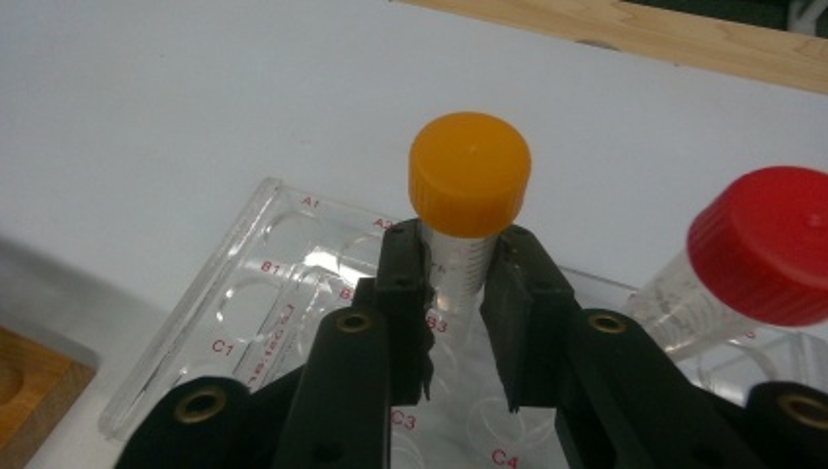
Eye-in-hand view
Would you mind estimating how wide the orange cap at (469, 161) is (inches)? 0.7 in.
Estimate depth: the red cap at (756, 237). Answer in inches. 2.2 in.
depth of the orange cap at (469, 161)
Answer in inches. 2.3 in.
